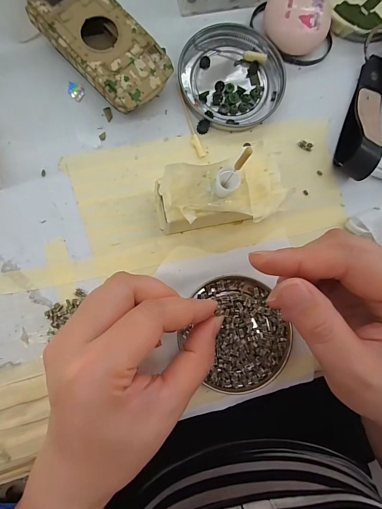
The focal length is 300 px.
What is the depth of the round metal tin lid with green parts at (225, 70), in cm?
22.8
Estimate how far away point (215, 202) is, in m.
0.18
